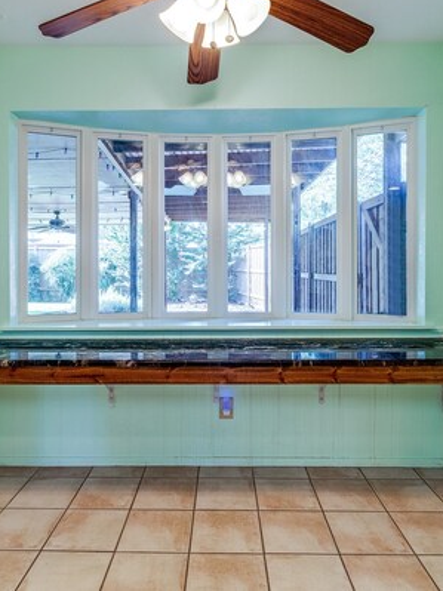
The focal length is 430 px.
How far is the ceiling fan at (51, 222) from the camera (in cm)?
268.0
